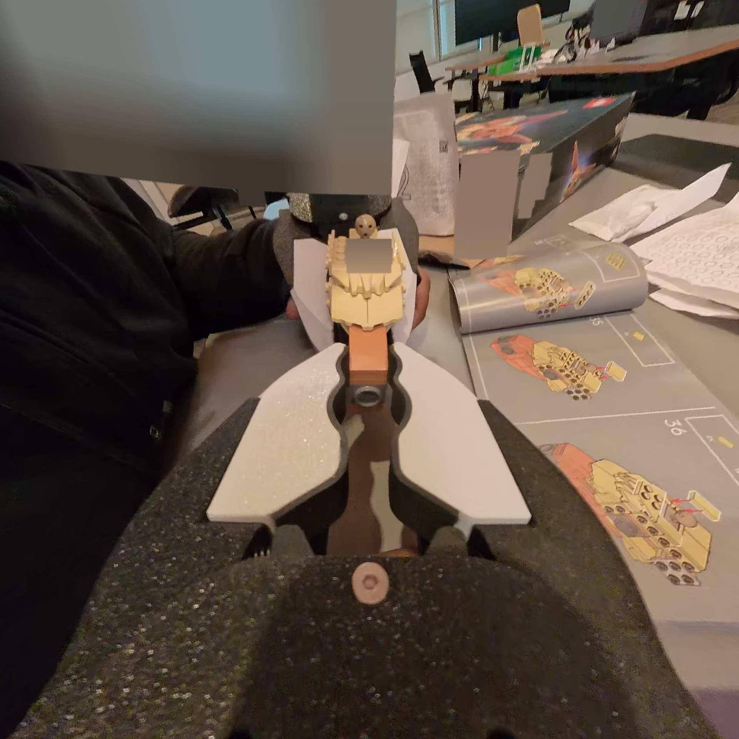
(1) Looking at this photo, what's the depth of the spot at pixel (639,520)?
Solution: About 0.143 m.
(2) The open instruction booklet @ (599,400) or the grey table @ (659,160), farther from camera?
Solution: The grey table.
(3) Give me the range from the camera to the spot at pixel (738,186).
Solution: About 0.327 m.
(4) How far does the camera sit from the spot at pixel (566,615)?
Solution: About 0.047 m.
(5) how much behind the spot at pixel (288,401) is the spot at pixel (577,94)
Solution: About 2.196 m.
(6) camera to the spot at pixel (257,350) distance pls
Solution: About 0.319 m.
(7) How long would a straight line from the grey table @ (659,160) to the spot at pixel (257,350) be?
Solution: About 0.579 m.
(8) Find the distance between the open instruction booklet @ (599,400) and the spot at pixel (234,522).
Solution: About 0.211 m.
